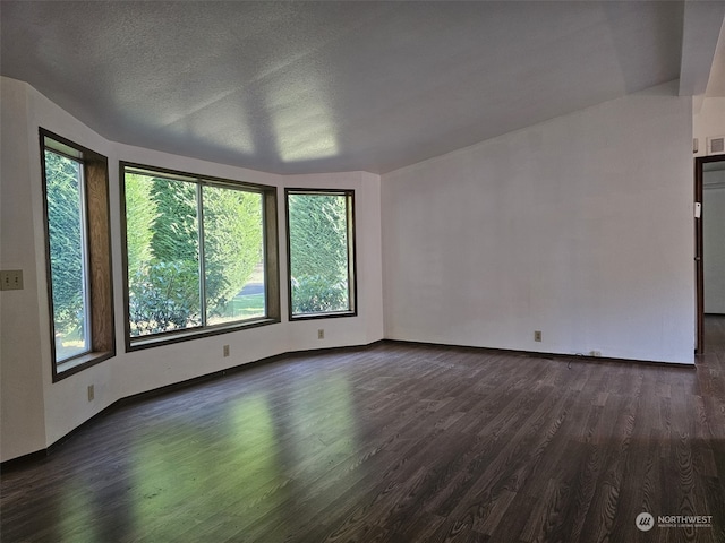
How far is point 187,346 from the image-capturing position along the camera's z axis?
14.5 ft

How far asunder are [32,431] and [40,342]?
566 mm

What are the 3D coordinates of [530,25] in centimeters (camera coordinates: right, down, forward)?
(115, -168, 296)

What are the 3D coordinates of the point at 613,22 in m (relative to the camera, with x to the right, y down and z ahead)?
(1.82, -1.81, 3.14)

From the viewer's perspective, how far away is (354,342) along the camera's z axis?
5.96m

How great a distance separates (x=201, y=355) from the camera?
4.55 metres

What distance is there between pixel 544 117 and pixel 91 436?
5.34m

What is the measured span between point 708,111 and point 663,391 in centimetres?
355

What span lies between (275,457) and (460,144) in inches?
170

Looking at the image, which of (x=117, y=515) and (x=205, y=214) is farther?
(x=205, y=214)

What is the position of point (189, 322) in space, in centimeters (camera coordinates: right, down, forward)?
(-185, 55, 465)

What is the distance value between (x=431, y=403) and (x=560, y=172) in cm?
318

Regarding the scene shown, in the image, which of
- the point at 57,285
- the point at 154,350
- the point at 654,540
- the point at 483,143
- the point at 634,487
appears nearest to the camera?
the point at 654,540

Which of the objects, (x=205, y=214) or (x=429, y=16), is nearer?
(x=429, y=16)

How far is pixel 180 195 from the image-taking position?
452 centimetres

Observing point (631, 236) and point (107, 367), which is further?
point (631, 236)

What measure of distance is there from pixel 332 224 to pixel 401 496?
418 cm

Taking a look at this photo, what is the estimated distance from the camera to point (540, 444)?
110 inches

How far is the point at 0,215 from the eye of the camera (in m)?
2.61

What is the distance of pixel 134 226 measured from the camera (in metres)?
4.11

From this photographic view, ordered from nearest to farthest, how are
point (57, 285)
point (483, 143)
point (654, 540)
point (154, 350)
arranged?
point (654, 540) → point (57, 285) → point (154, 350) → point (483, 143)

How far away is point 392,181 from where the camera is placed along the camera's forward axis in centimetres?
624

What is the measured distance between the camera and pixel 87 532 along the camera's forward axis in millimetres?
1994
